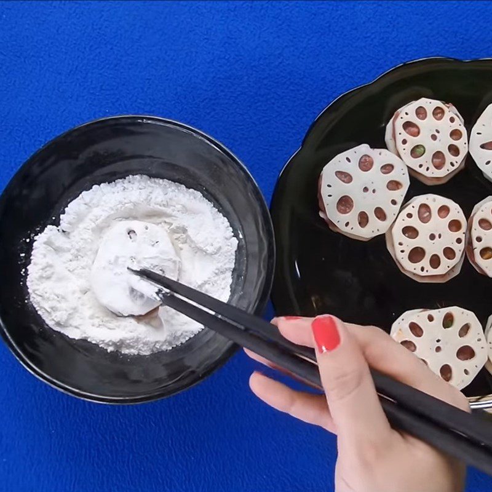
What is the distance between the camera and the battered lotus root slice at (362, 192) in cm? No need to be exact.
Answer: About 55 cm
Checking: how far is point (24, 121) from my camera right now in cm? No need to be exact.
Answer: About 58 cm
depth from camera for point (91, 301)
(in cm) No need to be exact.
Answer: About 52 cm
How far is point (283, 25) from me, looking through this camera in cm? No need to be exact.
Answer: About 60 cm
